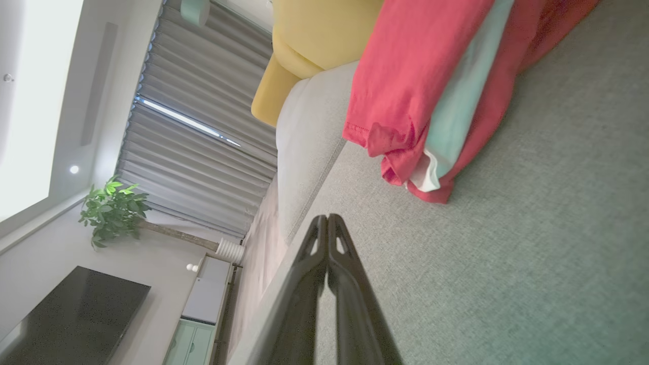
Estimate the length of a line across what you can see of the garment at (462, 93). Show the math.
Physical size: about 2.1 cm
Opposite edges: (445, 87), (479, 99)
Apparent size = sqrt((479 - 445)^2 + (99 - 87)^2) = 36 px
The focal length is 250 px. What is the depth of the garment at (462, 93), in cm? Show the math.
Distance from the camera = focal length * physical size / apparent size = 250 * 2.1 / 36 = 14.6 cm
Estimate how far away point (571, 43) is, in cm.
13.5
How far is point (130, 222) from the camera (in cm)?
298.6
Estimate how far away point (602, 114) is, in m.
0.111
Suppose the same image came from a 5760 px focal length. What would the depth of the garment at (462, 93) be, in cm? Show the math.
Distance from the camera = focal length * physical size / apparent size = 5760 * 2.1 / 36 = 336.0 cm
